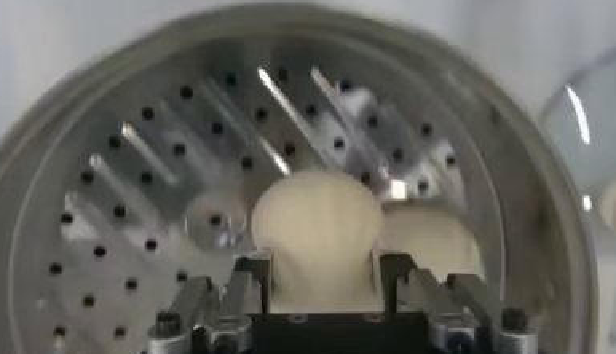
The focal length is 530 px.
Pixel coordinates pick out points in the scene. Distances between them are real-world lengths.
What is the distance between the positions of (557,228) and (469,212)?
0.213 ft

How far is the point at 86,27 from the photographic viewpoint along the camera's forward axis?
0.397 metres

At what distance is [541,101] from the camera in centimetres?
47.8

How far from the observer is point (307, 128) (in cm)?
29.1

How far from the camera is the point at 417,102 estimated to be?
29.9 cm

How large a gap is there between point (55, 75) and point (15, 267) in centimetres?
18.3

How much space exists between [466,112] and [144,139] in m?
0.175

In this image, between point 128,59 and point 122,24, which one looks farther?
point 122,24

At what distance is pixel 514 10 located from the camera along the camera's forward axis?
46.1 cm

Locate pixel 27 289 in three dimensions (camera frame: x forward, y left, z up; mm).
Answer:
(279, 148, -59)

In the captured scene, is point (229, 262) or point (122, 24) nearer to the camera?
point (229, 262)

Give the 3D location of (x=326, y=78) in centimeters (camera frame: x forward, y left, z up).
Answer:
(28.7, -1.0, 5.4)

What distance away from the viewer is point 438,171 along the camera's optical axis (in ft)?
1.019

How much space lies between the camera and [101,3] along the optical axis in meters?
0.396

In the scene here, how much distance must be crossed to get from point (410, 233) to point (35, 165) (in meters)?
0.198

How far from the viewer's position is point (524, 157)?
25.6cm

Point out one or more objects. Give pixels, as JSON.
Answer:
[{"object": "baozi", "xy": [316, 235]}]
